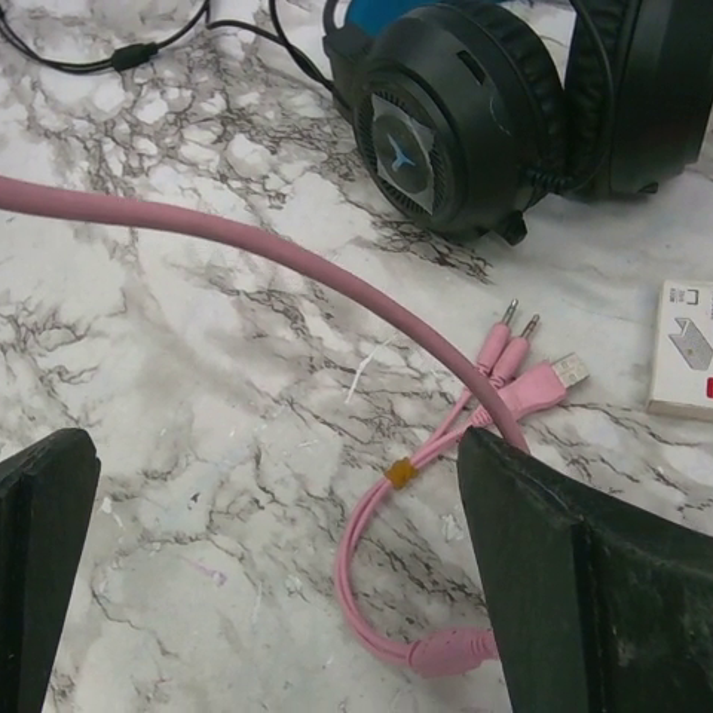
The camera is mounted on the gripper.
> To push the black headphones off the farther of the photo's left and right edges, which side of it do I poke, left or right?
right
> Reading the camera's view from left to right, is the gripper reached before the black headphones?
yes
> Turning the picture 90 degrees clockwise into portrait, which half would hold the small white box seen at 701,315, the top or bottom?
bottom
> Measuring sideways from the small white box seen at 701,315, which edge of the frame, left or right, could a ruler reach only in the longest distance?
left
